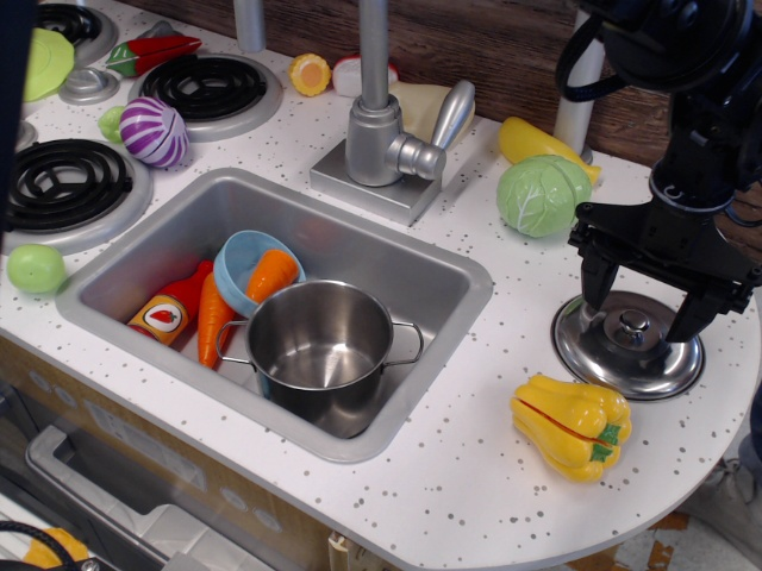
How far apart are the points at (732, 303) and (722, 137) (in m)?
0.110
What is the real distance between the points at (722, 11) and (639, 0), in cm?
3.6
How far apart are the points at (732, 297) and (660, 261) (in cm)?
4.5
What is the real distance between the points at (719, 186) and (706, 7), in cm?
13.2
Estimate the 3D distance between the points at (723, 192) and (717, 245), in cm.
5.0
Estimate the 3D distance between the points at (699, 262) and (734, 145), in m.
0.079
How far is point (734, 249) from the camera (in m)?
0.385
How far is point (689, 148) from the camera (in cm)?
33.1
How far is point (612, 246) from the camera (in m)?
0.412
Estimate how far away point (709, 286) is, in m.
0.393
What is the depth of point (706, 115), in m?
0.332
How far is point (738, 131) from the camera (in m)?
0.325
